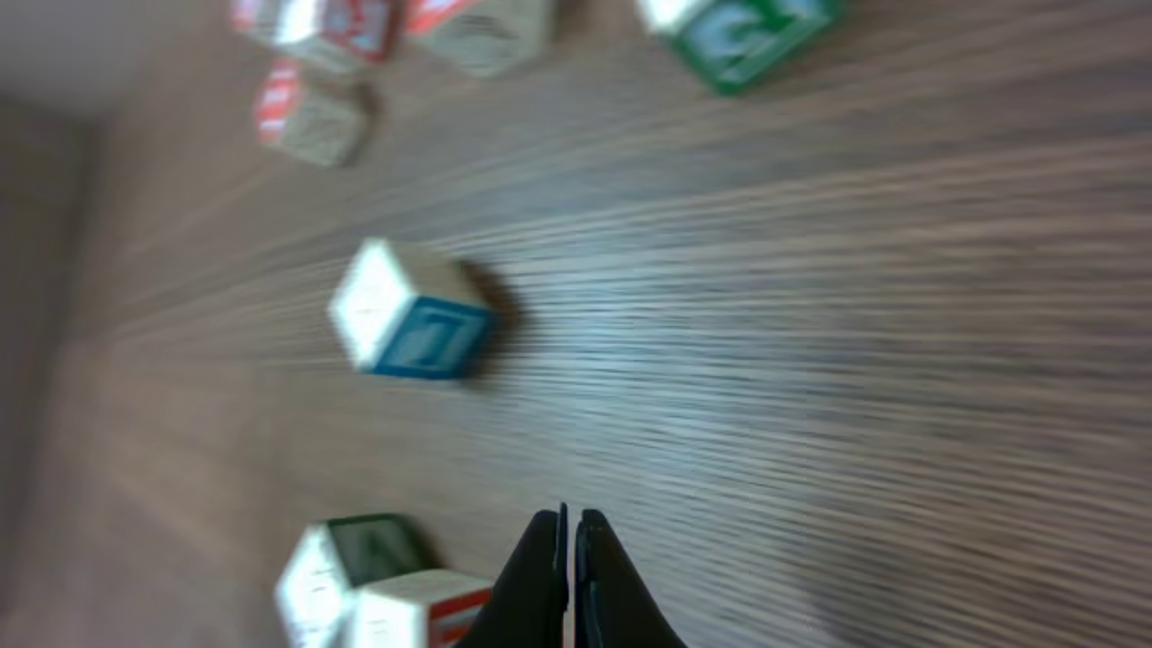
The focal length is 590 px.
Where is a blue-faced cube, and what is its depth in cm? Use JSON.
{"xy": [409, 314], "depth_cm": 16.1}
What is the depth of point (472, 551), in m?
0.17
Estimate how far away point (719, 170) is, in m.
0.14
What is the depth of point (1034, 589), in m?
0.09
